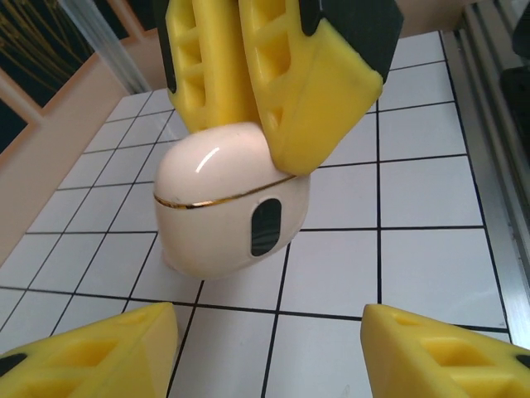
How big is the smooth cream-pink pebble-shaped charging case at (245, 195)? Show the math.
Actual span ≈ 4.8 cm
Edges: (157, 217), (309, 180)
Span in pixels = √((309 − 157)² + (217 − 180)²) = 156 px
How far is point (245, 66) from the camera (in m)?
0.104
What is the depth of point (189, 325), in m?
0.363
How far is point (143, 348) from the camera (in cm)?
7.0
